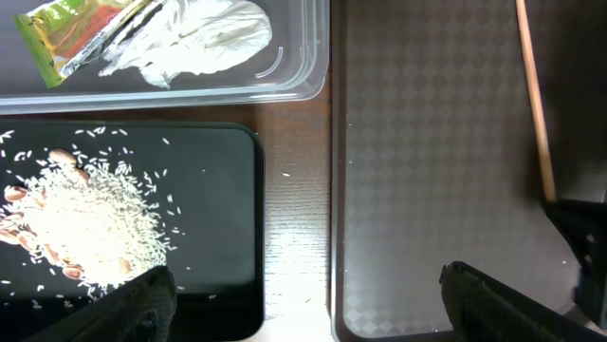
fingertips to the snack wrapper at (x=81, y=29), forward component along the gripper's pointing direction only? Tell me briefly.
Roughly 153 mm ahead of the tips.
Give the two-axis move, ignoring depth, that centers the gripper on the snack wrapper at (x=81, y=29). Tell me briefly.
Roughly 149 mm left and 68 mm up.
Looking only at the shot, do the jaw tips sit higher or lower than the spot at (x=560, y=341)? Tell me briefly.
The jaw tips are higher in the shot.
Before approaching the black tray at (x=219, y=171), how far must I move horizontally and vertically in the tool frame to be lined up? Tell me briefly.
Move the gripper 73 mm left and 44 mm down.
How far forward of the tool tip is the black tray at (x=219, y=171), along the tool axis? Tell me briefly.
That'd be 166 mm.
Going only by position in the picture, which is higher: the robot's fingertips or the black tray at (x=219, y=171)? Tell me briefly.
In the picture, the black tray at (x=219, y=171) appears higher than the robot's fingertips.
